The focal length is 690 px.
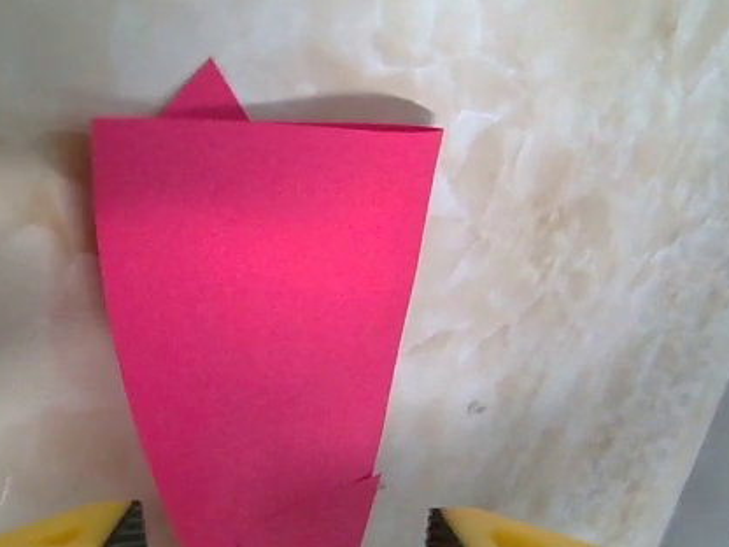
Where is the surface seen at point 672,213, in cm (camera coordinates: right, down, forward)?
(14.2, -2.8, 33.8)

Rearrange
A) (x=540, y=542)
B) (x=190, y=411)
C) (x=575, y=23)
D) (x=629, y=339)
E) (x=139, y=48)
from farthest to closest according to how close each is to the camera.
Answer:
(x=629, y=339), (x=575, y=23), (x=190, y=411), (x=139, y=48), (x=540, y=542)

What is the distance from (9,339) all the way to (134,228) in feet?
0.090

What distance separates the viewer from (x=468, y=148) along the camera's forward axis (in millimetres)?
189

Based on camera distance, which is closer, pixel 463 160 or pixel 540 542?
pixel 540 542

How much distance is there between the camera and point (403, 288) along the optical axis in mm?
180

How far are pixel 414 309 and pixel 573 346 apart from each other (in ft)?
0.423

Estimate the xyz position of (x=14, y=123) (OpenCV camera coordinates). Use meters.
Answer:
(-0.051, -0.022, 0.095)

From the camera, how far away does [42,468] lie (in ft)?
0.385

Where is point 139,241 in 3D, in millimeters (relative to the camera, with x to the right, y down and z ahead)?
(-39, -6, 117)

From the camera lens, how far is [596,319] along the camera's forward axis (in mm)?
309

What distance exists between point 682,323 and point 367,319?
1.007ft

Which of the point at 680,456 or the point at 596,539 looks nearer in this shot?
the point at 596,539

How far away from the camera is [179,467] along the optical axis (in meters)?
0.141

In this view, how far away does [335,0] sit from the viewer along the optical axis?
13.6cm

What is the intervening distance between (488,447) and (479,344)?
56mm

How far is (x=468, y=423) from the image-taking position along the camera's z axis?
0.246m

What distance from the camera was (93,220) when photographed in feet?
0.361

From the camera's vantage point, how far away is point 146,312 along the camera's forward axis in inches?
4.83

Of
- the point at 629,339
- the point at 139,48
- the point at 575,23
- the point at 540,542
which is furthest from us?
the point at 629,339

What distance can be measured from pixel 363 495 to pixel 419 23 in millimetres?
129

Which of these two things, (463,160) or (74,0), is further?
(463,160)

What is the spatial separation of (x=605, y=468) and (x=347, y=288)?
0.980 feet
